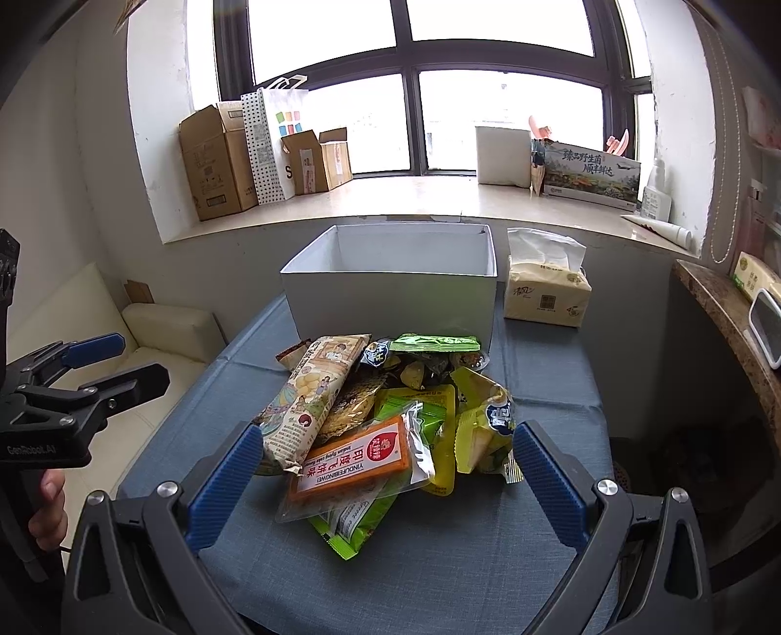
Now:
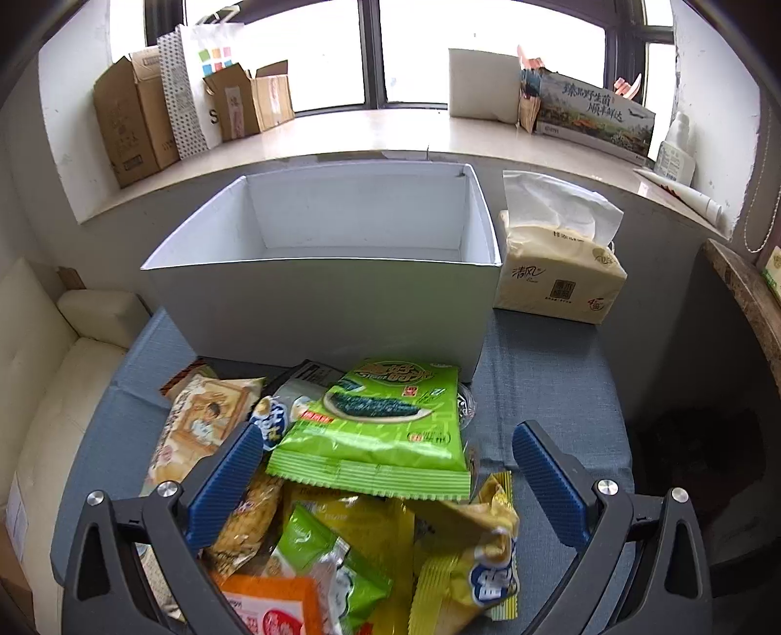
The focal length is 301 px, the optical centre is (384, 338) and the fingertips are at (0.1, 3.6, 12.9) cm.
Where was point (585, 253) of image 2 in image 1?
[561, 277]
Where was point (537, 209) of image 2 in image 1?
[530, 252]
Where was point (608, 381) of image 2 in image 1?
[583, 359]
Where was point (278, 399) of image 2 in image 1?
[381, 342]
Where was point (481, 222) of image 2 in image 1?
[491, 259]
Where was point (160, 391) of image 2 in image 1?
[275, 357]
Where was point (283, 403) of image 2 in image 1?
[384, 343]
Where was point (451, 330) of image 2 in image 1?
[473, 316]
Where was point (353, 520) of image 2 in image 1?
[423, 394]
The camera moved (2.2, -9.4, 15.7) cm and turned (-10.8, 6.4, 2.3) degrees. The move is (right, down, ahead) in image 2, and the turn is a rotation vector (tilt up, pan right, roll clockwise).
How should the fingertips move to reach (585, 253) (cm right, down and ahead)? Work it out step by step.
Match in image 1: (561, 277)
Lens distortion: significant, but it mostly cancels in the depth
Without the rotation = (561, 277) rotated by (10.8, -6.4, -2.3) degrees = (523, 214)
Parallax in x = 523 − 585 = -62 px
Pixels from centre = 523 − 384 = 139 px
Depth = (focal length × move right − pixels from centre × move ahead) ÷ parallax = (301 × 2.2 − 139 × 15.7) ÷ (-62) = (662.2 − 2182.3) ÷ (-62) = -1520.1 ÷ (-62) = 24.5 cm
Right of the camera ≈ 20.2 cm
Down from the camera ≈ -8.5 cm
From the fingertips = (right, down, depth) − fingertips = (20.2, -8.5, 24.5) − (0.1, 3.6, 12.9) = (20.1, -12.1, 11.6) cm
Would the fingertips close on that exact spot? no
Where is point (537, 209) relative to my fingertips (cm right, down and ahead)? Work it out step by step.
Match in image 1: (530, 252)
Lens distortion: significant, but it mostly cancels in the depth
Without the rotation = (530, 252) rotated by (10.8, -6.4, -2.3) degrees = (495, 187)
Parallax in x = 495 − 537 = -42 px
Pixels from centre = 495 − 384 = 111 px
Depth = (focal length × move right − pixels from centre × move ahead) ÷ parallax = (301 × 2.2 − 111 × 15.7) ÷ (-42) = (662.2 − 1742.7) ÷ (-42) = -1080.5 ÷ (-42) = 25.7 cm
Right of the camera ≈ 15.5 cm
Down from the camera ≈ -13.0 cm
From the fingertips = (right, down, depth) − fingertips = (15.5, -13.0, 25.7) − (0.1, 3.6, 12.9) = (15.4, -16.6, 12.8) cm
Would the fingertips close on that exact spot? no
